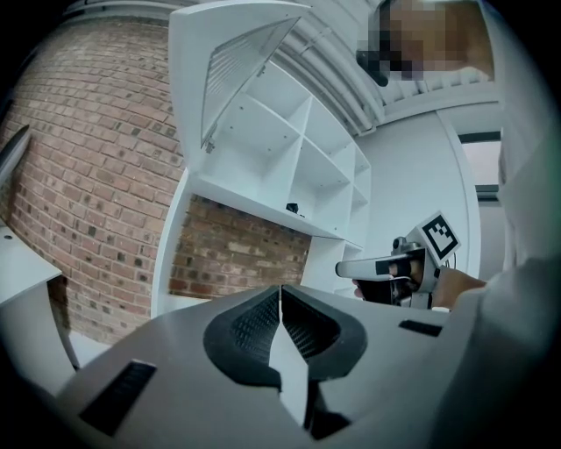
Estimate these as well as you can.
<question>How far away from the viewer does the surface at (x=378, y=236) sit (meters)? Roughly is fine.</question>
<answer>1.01 m</answer>
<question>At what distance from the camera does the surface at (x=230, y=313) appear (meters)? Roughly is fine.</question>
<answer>0.06 m</answer>
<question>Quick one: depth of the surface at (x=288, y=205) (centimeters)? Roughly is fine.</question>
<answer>64 cm</answer>
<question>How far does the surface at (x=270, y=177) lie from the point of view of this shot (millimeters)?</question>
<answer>556 mm</answer>
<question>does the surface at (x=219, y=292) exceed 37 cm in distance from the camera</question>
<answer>yes</answer>
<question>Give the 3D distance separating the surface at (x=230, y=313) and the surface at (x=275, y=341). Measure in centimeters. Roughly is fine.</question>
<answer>58 cm</answer>
